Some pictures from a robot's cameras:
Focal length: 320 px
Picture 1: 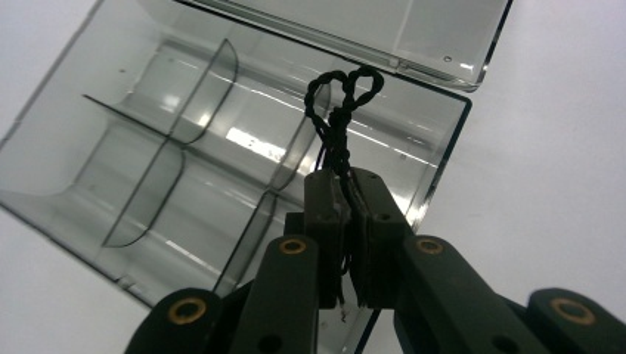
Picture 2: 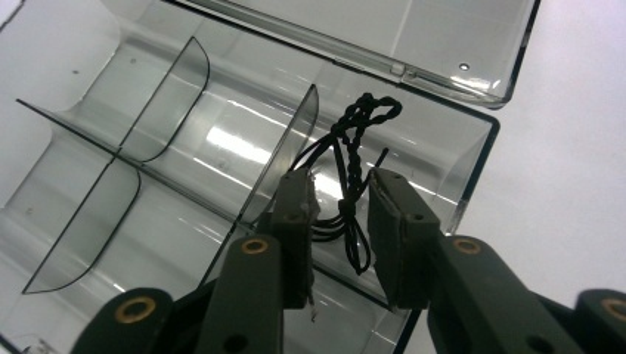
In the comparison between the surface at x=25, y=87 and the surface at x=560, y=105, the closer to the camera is the surface at x=560, y=105.
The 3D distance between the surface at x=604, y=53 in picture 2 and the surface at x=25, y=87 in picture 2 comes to 0.282 meters.
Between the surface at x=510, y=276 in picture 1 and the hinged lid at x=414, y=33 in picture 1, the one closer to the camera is the surface at x=510, y=276 in picture 1.
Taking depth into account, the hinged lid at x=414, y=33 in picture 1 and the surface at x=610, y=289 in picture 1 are 0.151 meters apart.
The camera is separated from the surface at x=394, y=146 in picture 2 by 0.134 meters.
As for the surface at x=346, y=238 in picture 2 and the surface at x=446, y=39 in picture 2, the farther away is the surface at x=446, y=39 in picture 2.
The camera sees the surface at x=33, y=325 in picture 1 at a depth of 0.173 meters.
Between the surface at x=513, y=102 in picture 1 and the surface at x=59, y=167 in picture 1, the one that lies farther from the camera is the surface at x=59, y=167 in picture 1.
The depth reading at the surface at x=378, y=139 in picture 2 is 0.136 meters.
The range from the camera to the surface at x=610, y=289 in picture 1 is 0.135 meters.
